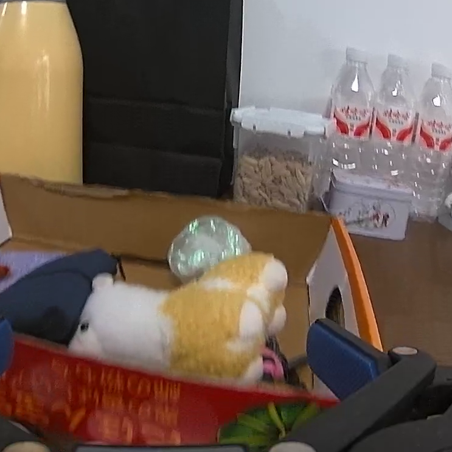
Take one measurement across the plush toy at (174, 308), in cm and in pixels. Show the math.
Physical size ≈ 12.1 cm
Edge pixels: (88, 299), (284, 321)
Apparent size = sqrt((284 - 88)^2 + (321 - 299)^2) = 197 px
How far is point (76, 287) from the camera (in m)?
0.278
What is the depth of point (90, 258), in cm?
32.6
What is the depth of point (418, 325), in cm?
33.8
